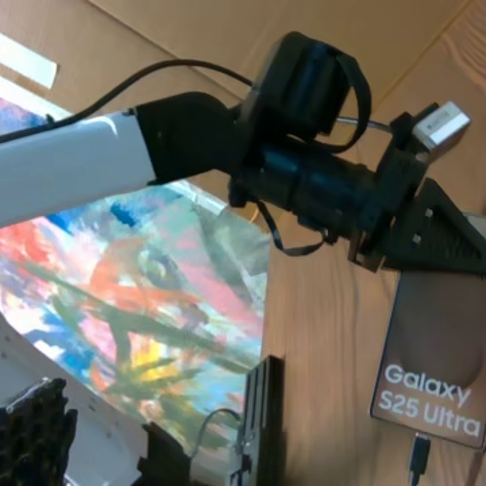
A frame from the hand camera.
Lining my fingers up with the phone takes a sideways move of 12cm to the right.
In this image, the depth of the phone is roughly 30cm.
